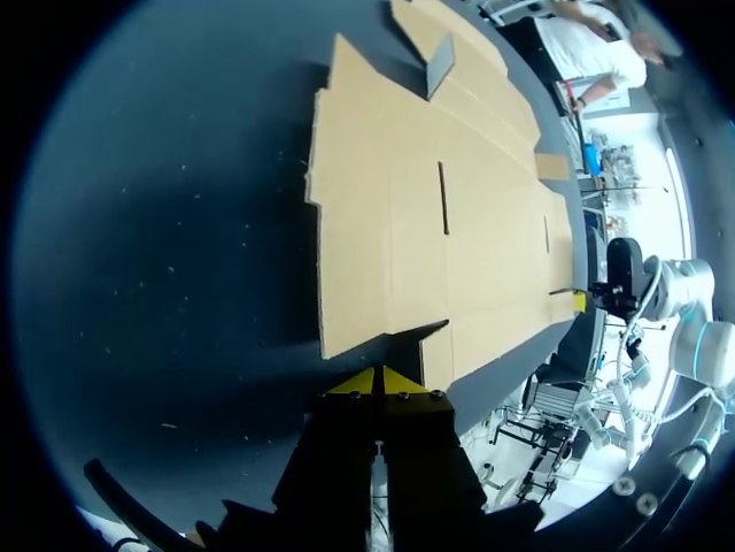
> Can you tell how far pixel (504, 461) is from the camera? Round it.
213 cm.
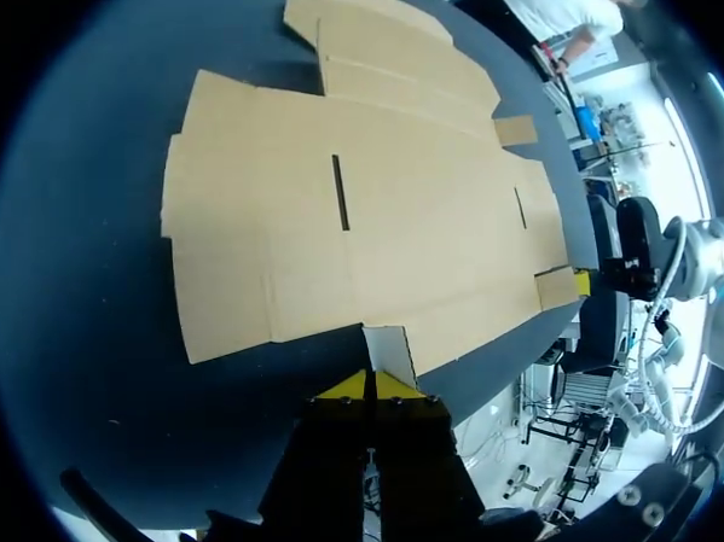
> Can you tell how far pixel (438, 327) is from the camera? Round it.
15 cm.
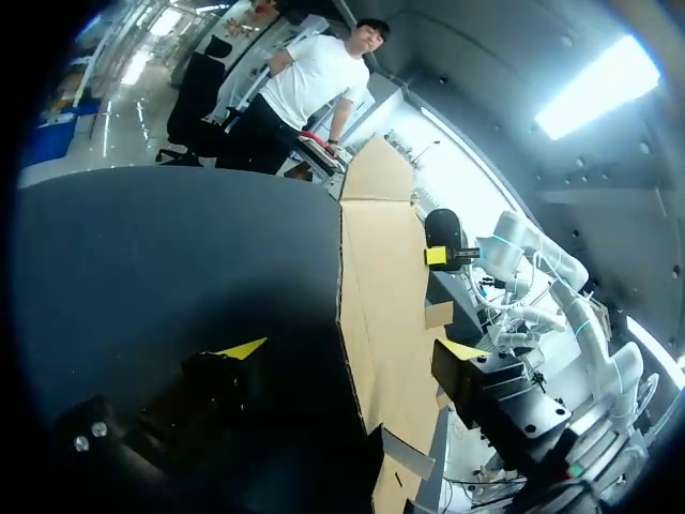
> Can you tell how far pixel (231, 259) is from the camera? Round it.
27 cm.
